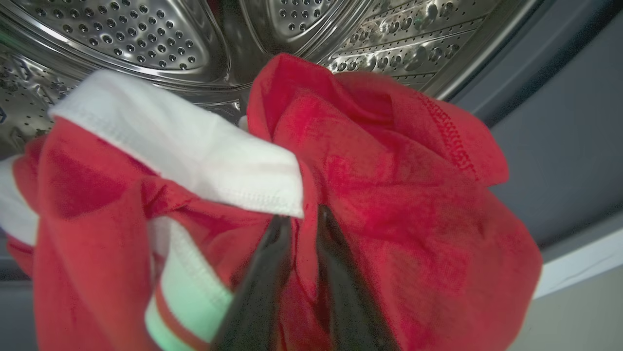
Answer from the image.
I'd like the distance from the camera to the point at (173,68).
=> 0.341 m.
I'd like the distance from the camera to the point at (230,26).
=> 0.334 m.
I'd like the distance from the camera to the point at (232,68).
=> 0.371 m.
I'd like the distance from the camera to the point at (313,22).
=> 0.353 m.
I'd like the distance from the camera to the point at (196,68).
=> 0.351 m.
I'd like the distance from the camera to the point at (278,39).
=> 0.362 m.
